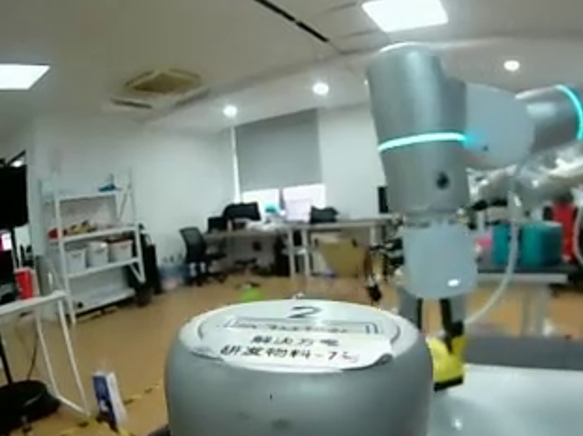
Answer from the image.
Input: Which has the larger depth value, the spot at (407,30) or the spot at (212,253)?
A: the spot at (407,30)
B: the spot at (212,253)
Output: B
Input: The spot at (179,189) vs the spot at (132,45): is the first one farther from the camera?
A: Yes
B: No
Output: A
Input: From this vantage point, how far off is the spot at (522,425)?
A: 0.4 m
B: 0.6 m
Output: A
Input: When you look at this picture and think about how far things are from the camera, which would you say is nearer, the spot at (272,53) or the spot at (557,15)?
A: the spot at (557,15)
B: the spot at (272,53)
Output: A
Input: Can you measure the spot at (557,15) to the spot at (272,53)?
A: 6.4 m
B: 9.8 m
C: 4.2 m
D: 2.7 m
Output: D
